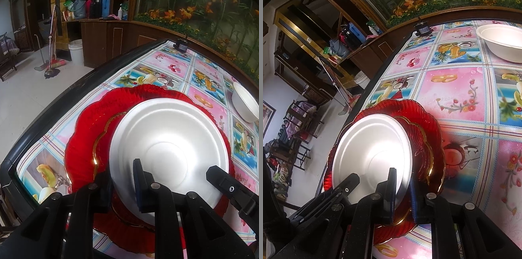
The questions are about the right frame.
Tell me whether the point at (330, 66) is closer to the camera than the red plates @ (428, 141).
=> No
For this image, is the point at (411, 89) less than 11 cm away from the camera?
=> No
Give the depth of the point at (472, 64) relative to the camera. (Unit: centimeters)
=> Around 19.5 cm
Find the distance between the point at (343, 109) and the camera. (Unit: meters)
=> Around 2.336 m
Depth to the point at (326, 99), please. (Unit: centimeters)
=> Around 340.9 cm
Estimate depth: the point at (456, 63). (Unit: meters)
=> Around 0.223 m
